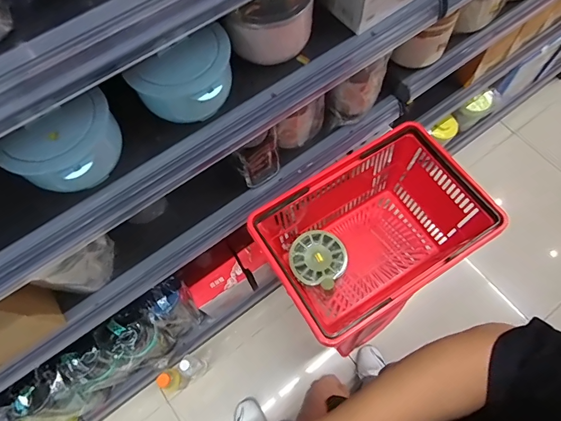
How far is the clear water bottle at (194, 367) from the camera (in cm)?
125.8
